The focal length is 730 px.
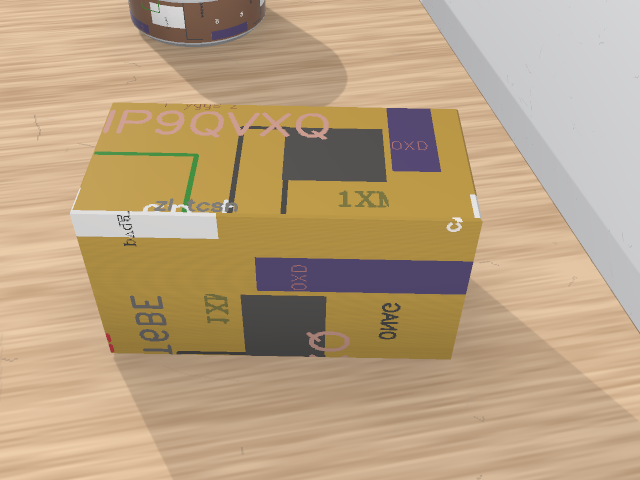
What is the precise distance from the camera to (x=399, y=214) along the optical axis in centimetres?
22.5

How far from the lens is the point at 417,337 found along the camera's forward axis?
264 millimetres

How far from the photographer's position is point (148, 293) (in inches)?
9.82

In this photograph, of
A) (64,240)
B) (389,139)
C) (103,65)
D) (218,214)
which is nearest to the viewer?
(218,214)

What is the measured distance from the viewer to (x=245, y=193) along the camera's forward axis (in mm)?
231

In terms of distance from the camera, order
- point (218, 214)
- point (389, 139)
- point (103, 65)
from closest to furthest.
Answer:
point (218, 214)
point (389, 139)
point (103, 65)

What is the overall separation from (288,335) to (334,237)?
5.2 cm

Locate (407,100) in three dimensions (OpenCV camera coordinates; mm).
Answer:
(48, -77, 401)

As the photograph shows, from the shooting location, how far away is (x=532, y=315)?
11.44 inches

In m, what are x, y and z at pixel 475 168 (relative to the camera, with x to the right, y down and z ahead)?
(0.076, -0.035, 0.358)

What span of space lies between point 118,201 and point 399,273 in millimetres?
93

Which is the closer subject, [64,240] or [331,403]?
[331,403]

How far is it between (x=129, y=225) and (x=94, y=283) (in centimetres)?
3.2

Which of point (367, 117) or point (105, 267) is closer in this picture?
point (105, 267)

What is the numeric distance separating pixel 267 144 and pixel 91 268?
0.072 metres

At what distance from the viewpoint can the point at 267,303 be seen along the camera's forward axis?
252 mm

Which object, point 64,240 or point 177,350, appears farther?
point 64,240

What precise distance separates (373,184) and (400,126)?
34 millimetres

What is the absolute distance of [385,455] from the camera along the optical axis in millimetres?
245

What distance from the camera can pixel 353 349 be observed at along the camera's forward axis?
27.0cm

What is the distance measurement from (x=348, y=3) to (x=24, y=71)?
0.208 meters

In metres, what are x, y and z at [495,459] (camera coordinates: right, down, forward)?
(0.059, 0.074, 0.245)

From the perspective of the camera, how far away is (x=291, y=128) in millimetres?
257
